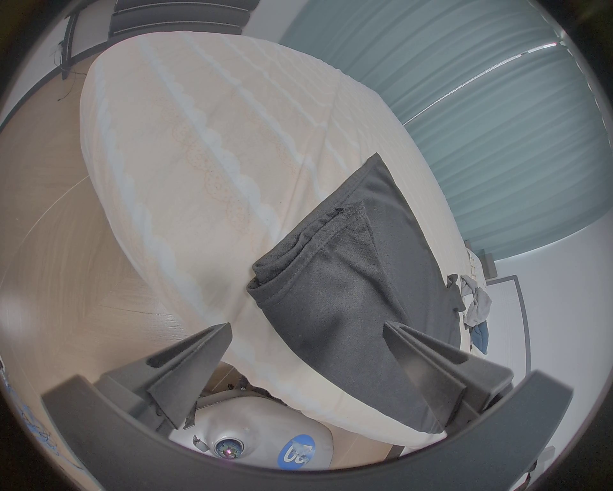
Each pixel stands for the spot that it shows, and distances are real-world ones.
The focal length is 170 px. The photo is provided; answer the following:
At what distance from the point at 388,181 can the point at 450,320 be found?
406mm

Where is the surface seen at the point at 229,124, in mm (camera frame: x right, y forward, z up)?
(-72, 127, 115)

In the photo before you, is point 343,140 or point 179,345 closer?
point 179,345

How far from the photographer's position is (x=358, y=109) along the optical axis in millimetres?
380

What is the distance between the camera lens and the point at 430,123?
3.102 ft

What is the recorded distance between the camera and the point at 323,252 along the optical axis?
142 millimetres

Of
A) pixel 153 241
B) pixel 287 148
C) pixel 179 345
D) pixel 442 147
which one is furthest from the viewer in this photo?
pixel 442 147

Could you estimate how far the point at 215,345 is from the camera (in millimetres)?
72

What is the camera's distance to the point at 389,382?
0.149 m

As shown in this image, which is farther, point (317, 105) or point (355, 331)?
point (317, 105)

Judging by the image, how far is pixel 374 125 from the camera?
1.320 feet

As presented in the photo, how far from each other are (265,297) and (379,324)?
126 millimetres

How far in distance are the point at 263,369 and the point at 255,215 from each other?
0.382 ft

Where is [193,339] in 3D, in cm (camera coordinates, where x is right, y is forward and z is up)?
(-5.4, 6.4, -4.5)

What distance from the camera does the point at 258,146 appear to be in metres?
0.140

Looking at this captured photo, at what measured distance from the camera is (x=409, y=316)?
206 millimetres

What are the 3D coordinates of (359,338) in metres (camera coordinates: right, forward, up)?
(0.051, 0.140, -0.087)

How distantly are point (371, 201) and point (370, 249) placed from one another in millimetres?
78

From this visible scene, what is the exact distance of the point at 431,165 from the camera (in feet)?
3.751

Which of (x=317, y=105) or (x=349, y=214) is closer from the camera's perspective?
(x=349, y=214)

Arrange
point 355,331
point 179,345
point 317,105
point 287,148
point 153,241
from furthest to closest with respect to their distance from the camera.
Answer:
1. point 317,105
2. point 287,148
3. point 355,331
4. point 153,241
5. point 179,345

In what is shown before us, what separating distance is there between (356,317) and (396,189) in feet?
0.848

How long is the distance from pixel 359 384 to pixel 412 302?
6.02 inches
